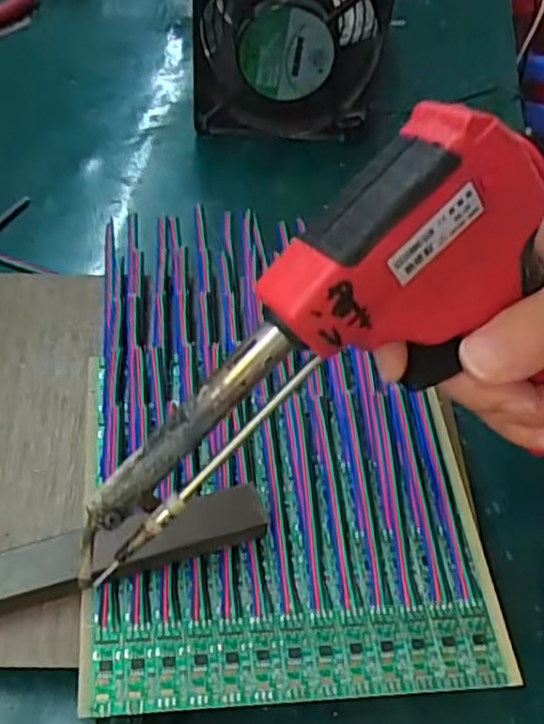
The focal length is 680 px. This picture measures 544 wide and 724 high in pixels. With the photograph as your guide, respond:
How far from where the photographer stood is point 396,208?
0.198 metres

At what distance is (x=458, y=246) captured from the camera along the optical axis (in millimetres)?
214

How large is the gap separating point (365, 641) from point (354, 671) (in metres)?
0.012

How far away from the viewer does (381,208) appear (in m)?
0.199

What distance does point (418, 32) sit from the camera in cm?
58.3

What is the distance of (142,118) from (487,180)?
34.9 centimetres

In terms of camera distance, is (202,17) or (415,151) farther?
(202,17)

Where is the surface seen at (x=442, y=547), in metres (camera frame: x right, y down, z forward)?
(0.071, 0.078, 0.289)

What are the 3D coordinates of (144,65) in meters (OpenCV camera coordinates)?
(-0.101, -0.231, 0.537)

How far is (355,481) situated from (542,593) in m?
0.101

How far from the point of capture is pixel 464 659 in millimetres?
262

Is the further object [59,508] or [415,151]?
[59,508]

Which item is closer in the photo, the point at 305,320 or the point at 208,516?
the point at 305,320

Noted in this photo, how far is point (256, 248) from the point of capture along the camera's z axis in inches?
14.55

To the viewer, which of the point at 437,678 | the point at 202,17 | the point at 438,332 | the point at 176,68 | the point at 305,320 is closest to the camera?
the point at 305,320

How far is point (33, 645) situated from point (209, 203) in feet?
0.973

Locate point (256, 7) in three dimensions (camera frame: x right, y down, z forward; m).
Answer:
(-0.010, -0.212, 0.421)

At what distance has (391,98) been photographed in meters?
0.477

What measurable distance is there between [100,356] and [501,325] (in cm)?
18.7

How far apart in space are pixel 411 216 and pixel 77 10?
1.581 feet

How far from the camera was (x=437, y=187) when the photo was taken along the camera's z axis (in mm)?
200

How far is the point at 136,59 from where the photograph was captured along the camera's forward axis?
53.7cm

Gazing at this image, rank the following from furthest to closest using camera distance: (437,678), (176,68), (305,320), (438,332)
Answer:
1. (176,68)
2. (437,678)
3. (438,332)
4. (305,320)
